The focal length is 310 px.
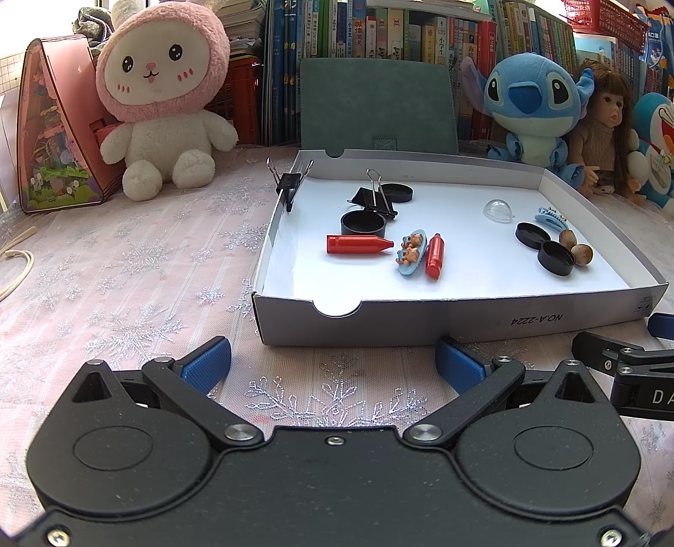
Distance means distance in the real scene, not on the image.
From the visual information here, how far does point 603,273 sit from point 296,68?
1.460ft

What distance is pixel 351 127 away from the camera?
14.89 inches

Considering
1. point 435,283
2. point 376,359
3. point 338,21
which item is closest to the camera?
point 376,359

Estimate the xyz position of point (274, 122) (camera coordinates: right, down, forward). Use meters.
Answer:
(-0.089, -0.211, 0.426)

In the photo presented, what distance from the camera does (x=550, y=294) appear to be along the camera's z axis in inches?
5.25

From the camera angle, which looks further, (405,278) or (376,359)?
(405,278)

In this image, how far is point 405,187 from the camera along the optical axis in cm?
29.8

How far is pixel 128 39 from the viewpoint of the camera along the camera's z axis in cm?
21.1

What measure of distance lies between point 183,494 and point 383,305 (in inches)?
4.26

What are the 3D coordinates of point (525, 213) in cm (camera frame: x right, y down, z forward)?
(19.6, -5.4, 27.8)

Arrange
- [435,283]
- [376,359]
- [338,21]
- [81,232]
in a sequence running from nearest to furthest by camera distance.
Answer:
[376,359] → [435,283] → [81,232] → [338,21]

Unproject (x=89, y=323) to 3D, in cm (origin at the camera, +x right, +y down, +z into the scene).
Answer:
(-16.0, 3.8, 15.6)

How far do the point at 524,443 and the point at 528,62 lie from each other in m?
0.441

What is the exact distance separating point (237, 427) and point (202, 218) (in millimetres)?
235

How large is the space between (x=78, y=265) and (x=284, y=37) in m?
0.385

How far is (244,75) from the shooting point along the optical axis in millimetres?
361

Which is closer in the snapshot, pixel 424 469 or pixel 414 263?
pixel 424 469

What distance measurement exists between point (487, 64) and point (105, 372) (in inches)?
21.70

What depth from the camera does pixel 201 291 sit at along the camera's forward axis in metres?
0.186

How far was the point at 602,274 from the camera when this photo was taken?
0.199 metres

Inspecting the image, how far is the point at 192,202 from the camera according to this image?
11.32 inches

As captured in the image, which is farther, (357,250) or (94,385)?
(357,250)

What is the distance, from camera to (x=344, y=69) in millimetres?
366
